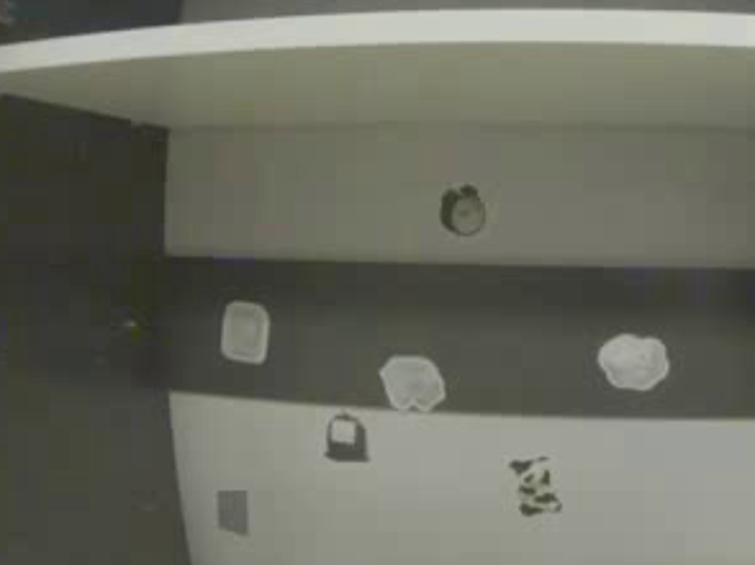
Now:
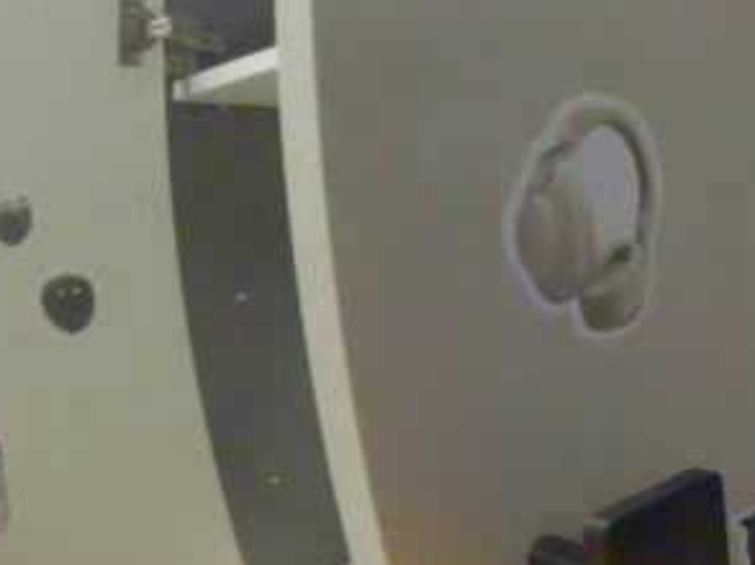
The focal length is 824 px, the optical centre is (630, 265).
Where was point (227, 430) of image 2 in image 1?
out of view
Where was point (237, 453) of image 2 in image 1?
out of view
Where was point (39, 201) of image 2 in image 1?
out of view
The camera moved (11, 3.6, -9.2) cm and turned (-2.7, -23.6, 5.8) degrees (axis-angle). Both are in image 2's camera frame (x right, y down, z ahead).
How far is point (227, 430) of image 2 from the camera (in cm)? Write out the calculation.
Match in image 1: out of view, so can't triangulate
Estimated depth ~ 54.4 cm
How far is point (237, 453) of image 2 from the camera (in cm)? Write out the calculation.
Match in image 1: out of view, so can't triangulate
Estimated depth ~ 55.0 cm
